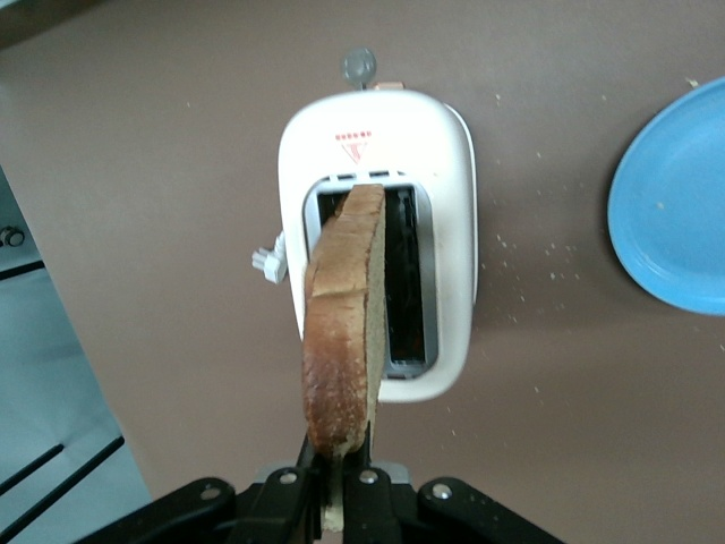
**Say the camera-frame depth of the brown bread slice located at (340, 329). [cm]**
13.2 centimeters from the camera.

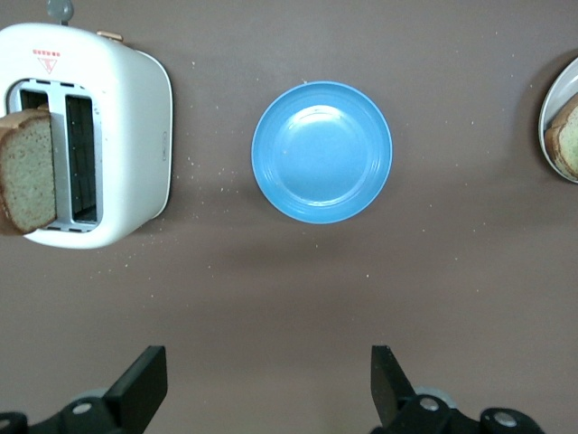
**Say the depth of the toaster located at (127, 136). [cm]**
35.6 centimeters from the camera.

